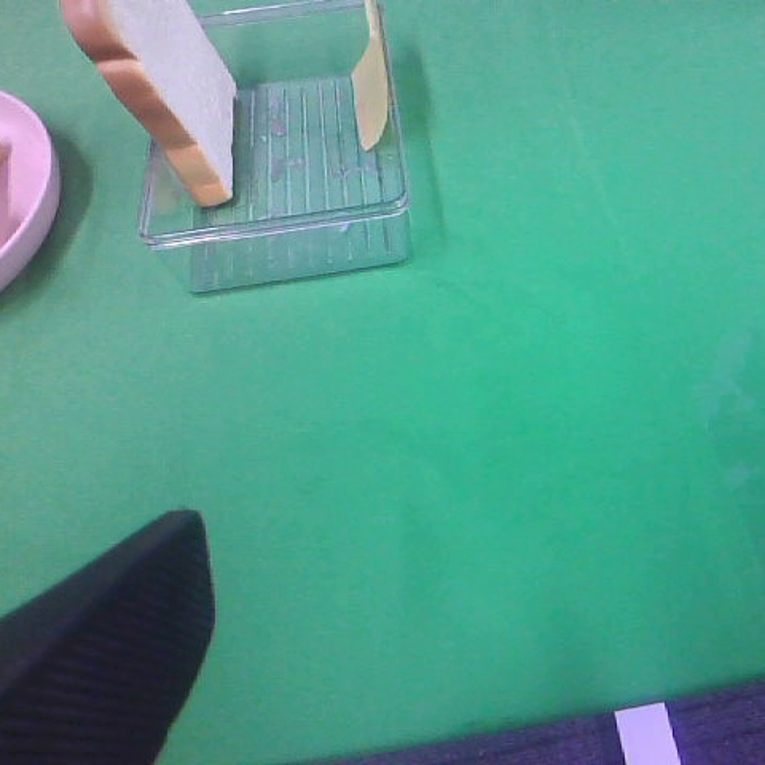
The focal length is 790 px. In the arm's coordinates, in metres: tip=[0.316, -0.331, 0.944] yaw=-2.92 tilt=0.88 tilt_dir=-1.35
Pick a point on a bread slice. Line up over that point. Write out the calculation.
Bread slice: at (176, 90)
Spot straight below the gripper: (490, 708)
Error right in the picture: about -0.162 m
Error up in the picture: about 0.292 m
Picture right, in the arm's axes = (cos(yaw), sin(yaw)) = (cos(-2.92), sin(-2.92)) = (-0.976, -0.220)
Picture up, in the arm's axes = (-sin(yaw), cos(yaw)) = (0.220, -0.976)
Move = error right * picture right + error up * picture up = -0.162 * (-0.976, -0.220) + 0.292 * (0.220, -0.976) = (0.222, -0.249) m
Target = tip + move = (0.316, -0.331) + (0.222, -0.249) = (0.538, -0.580) m
Length of the move = sqrt(0.222^2 + (-0.249)^2) = 0.334 m
Lined up before the move (within 0.02 m)? 0.334 >= 0.02, so no
